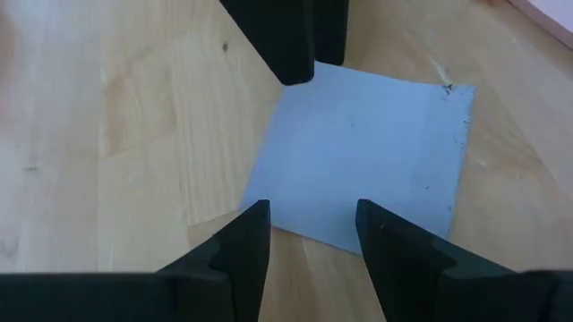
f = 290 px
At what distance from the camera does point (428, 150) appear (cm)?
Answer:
10.6 centimeters
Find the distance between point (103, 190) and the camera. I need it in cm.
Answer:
13.8 centimeters
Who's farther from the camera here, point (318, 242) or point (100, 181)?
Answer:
point (100, 181)
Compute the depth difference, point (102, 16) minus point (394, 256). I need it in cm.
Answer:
10.8 centimeters
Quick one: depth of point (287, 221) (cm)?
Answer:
11.1 centimeters
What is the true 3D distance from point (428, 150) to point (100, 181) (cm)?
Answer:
14.8 centimeters
